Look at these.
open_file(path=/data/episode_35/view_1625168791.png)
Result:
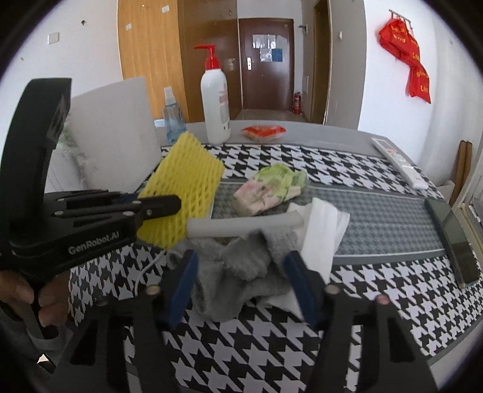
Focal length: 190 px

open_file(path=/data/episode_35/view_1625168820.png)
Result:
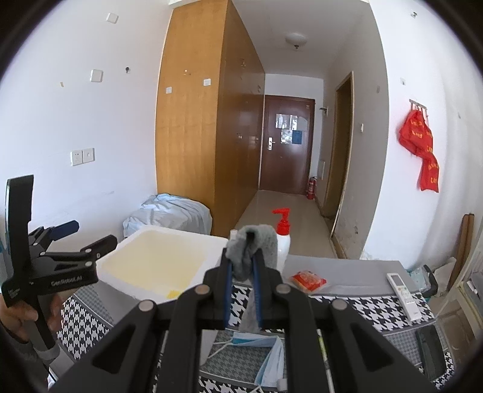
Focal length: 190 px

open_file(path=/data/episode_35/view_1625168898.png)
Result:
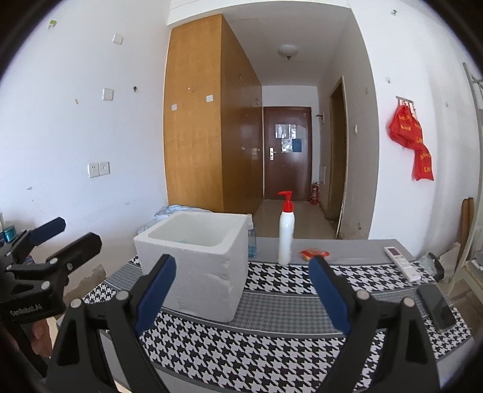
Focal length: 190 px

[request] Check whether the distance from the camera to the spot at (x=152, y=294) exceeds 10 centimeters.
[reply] No
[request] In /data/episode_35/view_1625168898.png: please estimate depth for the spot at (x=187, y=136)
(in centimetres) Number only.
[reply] 148.3
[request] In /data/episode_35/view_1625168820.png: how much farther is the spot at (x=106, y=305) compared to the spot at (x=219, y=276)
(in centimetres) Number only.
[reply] 11.2
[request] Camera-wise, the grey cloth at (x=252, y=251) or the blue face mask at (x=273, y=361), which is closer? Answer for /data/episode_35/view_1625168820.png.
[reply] grey cloth
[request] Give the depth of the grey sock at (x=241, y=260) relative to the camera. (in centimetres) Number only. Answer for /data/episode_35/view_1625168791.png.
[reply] 11.8
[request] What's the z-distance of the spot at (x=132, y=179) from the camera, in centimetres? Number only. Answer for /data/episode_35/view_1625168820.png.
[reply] 123.8
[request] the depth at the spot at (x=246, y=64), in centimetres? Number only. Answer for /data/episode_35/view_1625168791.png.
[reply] 275.1
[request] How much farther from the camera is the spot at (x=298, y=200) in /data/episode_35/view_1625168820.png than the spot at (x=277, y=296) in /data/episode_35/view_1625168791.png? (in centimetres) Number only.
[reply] 328.7
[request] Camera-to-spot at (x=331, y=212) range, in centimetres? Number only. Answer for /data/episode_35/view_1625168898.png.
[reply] 268.4
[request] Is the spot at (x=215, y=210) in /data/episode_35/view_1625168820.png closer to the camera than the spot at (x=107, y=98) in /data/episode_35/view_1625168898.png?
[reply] No
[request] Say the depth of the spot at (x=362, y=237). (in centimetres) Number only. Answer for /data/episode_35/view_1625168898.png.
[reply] 136.8
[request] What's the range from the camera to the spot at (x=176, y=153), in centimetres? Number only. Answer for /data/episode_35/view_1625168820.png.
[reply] 142.0
